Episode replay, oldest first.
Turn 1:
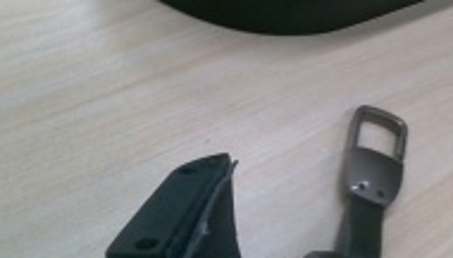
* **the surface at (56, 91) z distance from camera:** 0.178 m
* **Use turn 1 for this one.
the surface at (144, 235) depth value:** 0.076 m
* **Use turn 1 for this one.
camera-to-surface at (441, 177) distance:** 0.180 m
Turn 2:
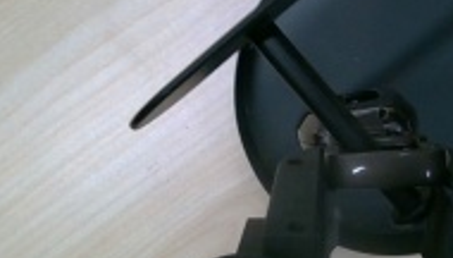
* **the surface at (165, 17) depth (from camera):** 0.270 m
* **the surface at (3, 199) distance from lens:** 0.297 m
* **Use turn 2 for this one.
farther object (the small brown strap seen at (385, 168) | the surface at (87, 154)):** The surface at (87, 154)
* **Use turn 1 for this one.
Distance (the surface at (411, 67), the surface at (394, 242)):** 0.081 m
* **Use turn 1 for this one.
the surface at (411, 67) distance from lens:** 0.208 m
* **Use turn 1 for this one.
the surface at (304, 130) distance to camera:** 0.183 m
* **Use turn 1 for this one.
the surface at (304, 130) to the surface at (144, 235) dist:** 0.115 m
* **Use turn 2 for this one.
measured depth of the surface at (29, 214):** 0.295 m
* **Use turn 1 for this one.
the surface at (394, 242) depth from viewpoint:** 0.163 m
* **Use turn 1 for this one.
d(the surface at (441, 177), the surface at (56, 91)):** 0.135 m
